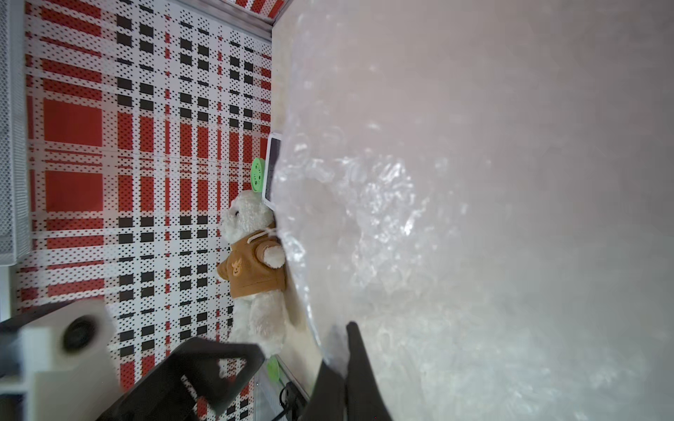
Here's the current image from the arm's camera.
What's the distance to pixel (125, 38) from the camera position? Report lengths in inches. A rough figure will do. around 18 in
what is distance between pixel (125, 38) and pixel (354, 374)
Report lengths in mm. around 677 mm
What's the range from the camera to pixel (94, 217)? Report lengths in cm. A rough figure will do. around 45 cm
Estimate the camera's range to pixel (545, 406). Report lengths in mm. around 160 mm
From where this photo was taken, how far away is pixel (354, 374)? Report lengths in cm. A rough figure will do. around 7 cm
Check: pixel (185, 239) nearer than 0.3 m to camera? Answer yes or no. no
